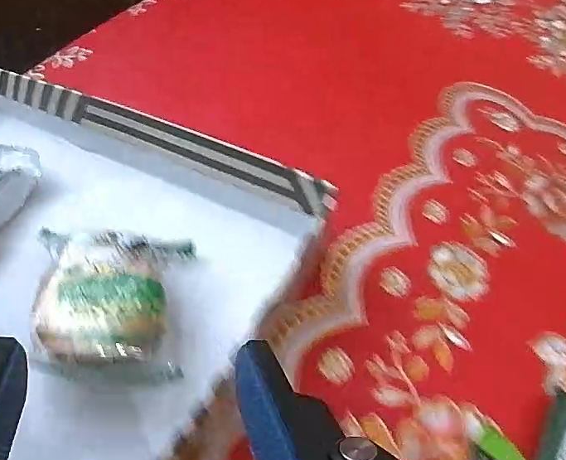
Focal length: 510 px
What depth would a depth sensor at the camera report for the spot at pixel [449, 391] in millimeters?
181
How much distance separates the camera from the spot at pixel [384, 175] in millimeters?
244
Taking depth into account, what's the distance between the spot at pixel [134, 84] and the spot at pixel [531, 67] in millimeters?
266
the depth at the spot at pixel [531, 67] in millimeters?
312
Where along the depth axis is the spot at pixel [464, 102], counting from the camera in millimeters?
282
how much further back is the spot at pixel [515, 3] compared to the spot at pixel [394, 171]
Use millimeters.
124
